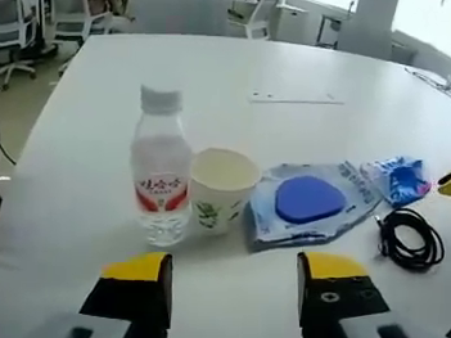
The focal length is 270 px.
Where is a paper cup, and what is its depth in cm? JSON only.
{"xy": [225, 176], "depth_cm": 28.1}
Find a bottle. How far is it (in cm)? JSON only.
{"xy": [159, 151], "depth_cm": 20.5}
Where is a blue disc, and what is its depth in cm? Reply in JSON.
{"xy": [306, 199], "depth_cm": 35.0}
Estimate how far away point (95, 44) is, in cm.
82.9
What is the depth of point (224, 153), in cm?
29.8
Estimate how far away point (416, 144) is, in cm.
57.8
